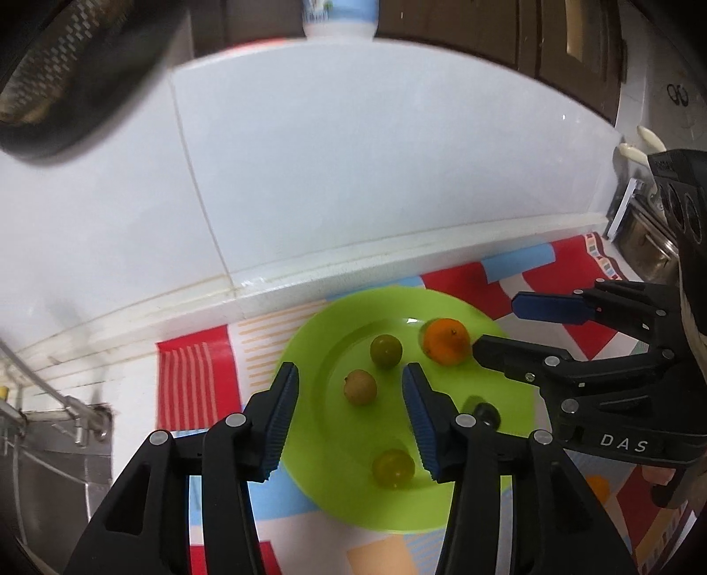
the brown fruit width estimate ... 2.5cm
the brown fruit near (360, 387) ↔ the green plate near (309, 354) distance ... 5.6cm
